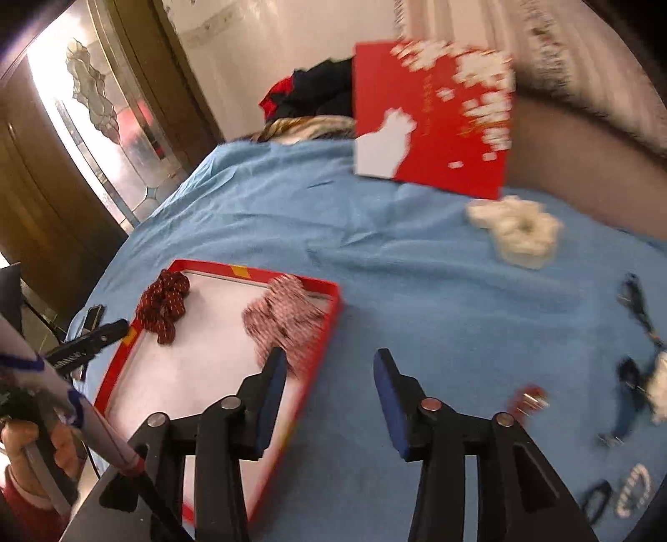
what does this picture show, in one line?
Black robot-style grippers over a blue cloth with scrunchies, other hair accessories and a red-rimmed tray.

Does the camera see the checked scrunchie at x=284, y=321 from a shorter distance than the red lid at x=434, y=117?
Yes.

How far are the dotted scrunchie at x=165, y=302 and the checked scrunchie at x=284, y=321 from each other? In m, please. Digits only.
0.172

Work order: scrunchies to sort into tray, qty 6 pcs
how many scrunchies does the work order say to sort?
The work order says 6 pcs.

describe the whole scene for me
Two black grippers reach over a surface covered with a blue cloth. A red-rimmed tray with a white inside holds two scrunchies, and a red panel with white flowers and a cat silhouette stands at the back. More hair accessories are scattered on the right, and a hand is visible at the lower left.

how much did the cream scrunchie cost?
can't tell from the photo

